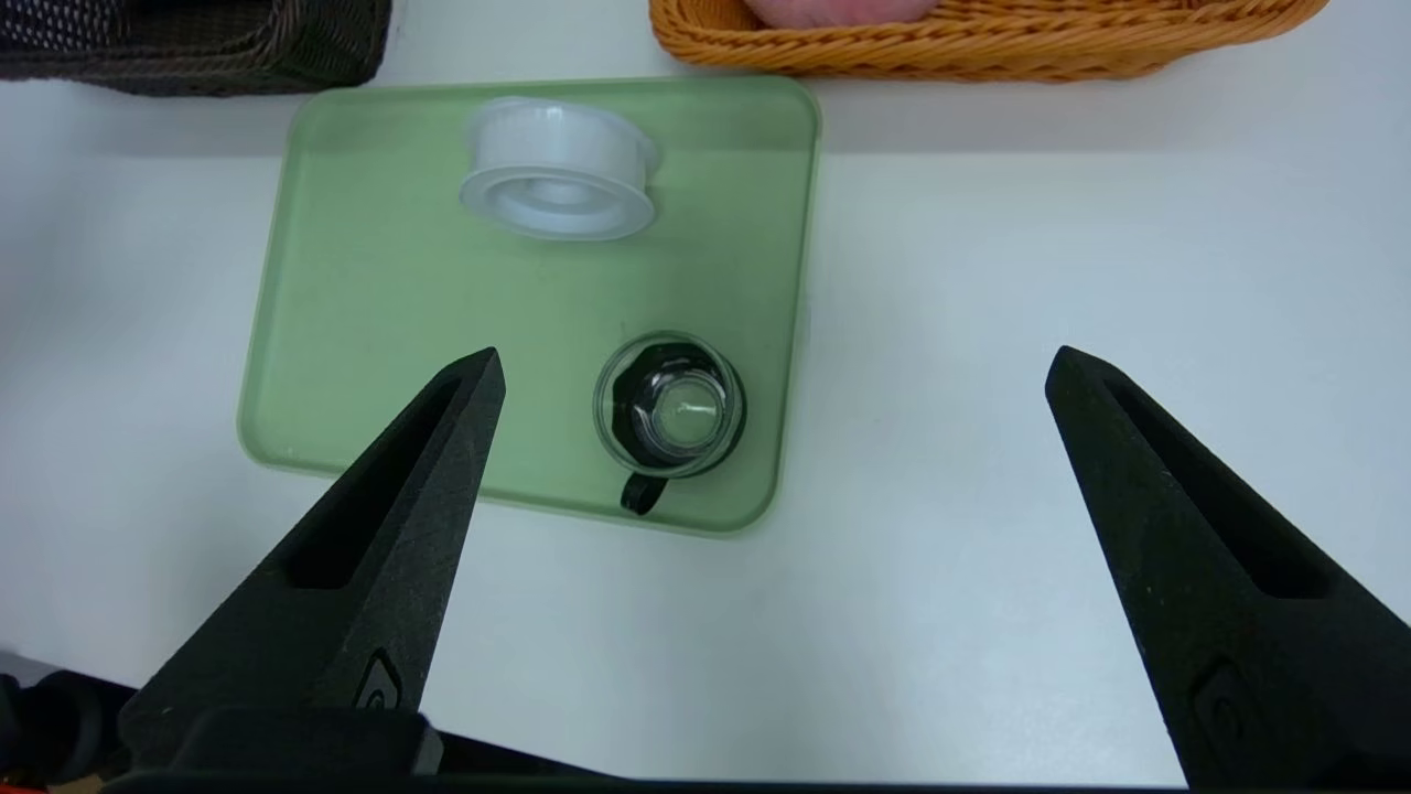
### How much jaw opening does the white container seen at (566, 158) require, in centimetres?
Approx. 8.8 cm.

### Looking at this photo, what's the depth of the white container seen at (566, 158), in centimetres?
Approx. 35.0 cm.

